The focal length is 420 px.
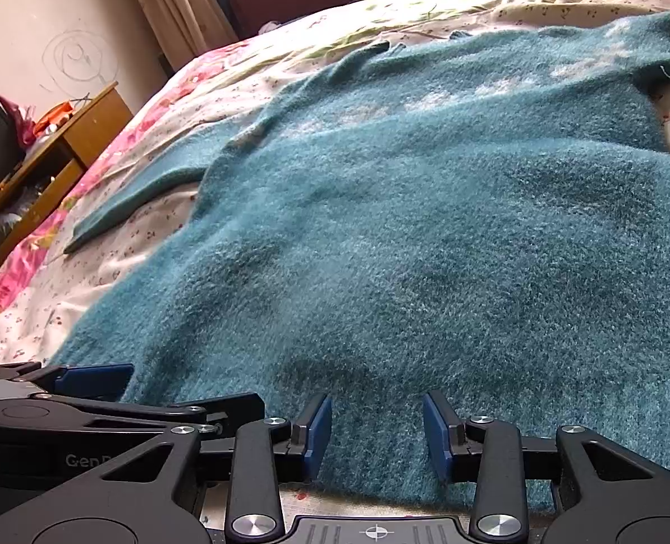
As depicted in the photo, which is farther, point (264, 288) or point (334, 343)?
point (264, 288)

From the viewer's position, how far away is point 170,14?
6.430ft

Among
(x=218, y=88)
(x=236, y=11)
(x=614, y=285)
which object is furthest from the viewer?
(x=236, y=11)

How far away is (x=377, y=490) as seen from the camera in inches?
5.63

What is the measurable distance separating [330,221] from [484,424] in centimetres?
19.3

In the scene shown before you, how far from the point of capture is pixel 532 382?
139mm

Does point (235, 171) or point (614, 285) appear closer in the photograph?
point (614, 285)

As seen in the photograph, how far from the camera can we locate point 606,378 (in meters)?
0.12

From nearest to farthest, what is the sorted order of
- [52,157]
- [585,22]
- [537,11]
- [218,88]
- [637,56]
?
[637,56] → [585,22] → [537,11] → [218,88] → [52,157]

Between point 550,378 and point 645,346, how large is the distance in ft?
0.13

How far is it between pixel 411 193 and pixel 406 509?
180 mm

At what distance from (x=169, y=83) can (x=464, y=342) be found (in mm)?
1386

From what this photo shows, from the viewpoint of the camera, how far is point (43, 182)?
1.24m

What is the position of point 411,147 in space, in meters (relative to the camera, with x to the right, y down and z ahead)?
(0.054, -0.091, 0.292)

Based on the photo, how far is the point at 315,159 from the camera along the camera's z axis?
34.4 cm

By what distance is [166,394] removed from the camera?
23.2 centimetres

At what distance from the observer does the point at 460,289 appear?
0.596 ft

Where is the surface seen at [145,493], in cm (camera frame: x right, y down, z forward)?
(-3.5, 3.8, 6.1)

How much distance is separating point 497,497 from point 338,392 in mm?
121

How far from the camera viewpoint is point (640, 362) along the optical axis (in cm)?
11.8

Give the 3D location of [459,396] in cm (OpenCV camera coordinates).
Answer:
(4.7, 4.7, 15.0)

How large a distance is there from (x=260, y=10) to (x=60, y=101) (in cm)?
117.8

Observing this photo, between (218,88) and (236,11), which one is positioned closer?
(218,88)
